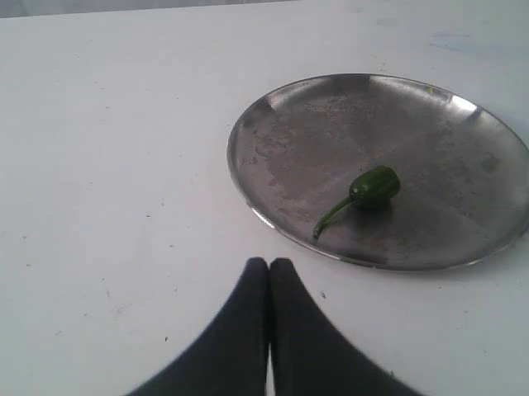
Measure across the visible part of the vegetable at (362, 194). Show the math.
Real span ≈ 6.5 cm
Edge pixels: (324, 214), (398, 177)
Apparent span = √((398 - 324)² + (214 - 177)²) = 83 px
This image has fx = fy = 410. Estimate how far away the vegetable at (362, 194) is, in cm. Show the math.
Depth = focal length · real span / apparent span = 410 · 6.5 / 83 = 32.1 cm
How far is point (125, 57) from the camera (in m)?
0.538
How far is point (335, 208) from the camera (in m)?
0.308
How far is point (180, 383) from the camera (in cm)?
6.1
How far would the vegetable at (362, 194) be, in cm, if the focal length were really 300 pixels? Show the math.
Depth = focal length · real span / apparent span = 300 · 6.5 / 83 = 23.5 cm
